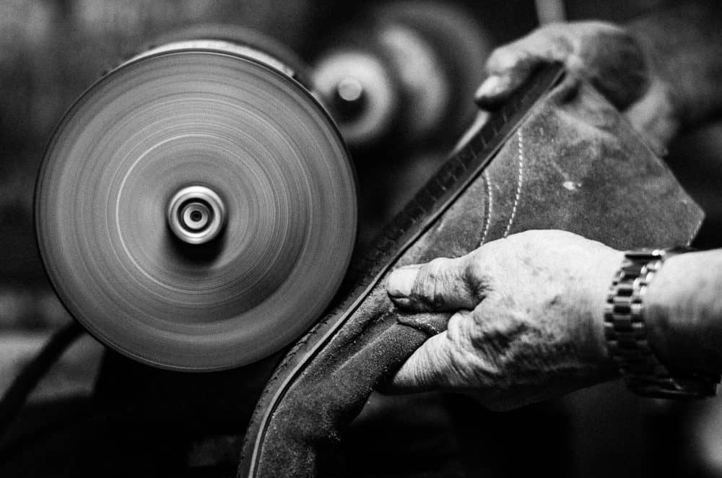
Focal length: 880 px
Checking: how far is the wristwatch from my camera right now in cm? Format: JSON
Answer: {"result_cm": 37.6}
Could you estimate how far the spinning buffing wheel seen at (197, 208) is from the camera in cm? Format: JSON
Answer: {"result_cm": 44.7}
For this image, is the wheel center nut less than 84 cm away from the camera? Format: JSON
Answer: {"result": true}
